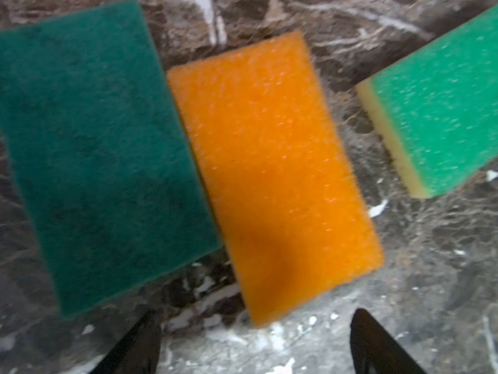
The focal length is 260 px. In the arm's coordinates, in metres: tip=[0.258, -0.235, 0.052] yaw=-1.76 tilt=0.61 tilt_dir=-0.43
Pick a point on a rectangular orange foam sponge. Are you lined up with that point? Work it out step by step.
Rectangular orange foam sponge: pixel (301, 238)
Going straight down, the gripper lands at: (241, 300)
Offset right in the image ≈ 0.028 m
Offset up in the image ≈ 0.026 m
Image right, in the arm's axes = (cos(yaw), sin(yaw)) = (cos(-1.76), sin(-1.76)) = (-0.188, -0.982)
Image up, in the arm's axes = (-sin(yaw), cos(yaw)) = (0.982, -0.188)
Move = offset right · image right + offset up · image up = 0.028 · (-0.188, -0.982) + 0.026 · (0.982, -0.188) = (0.020, -0.032) m
New position = tip + move = (0.258, -0.235) + (0.020, -0.032) = (0.278, -0.267) m
Length of the move = √(0.020² + (-0.032)²) = 0.038 m
Lined up (within 0.02 m)? 0.038 ≥ 0.02, so no
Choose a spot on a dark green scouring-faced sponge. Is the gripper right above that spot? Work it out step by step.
Dark green scouring-faced sponge: pixel (105, 175)
Going straight down, the gripper lands at: (241, 300)
Offset right in the image ≈ -0.059 m
Offset up in the image ≈ 0.053 m
Image right, in the arm's axes = (cos(yaw), sin(yaw)) = (cos(-1.76), sin(-1.76)) = (-0.188, -0.982)
Image up, in the arm's axes = (-sin(yaw), cos(yaw)) = (0.982, -0.188)
Move = offset right · image right + offset up · image up = -0.059 · (-0.188, -0.982) + 0.053 · (0.982, -0.188) = (0.063, 0.048) m
New position = tip + move = (0.258, -0.235) + (0.063, 0.048) = (0.321, -0.187) m
Length of the move = √(0.063² + 0.048²) = 0.079 m
Lined up (within 0.02 m)? 0.079 ≥ 0.02, so no
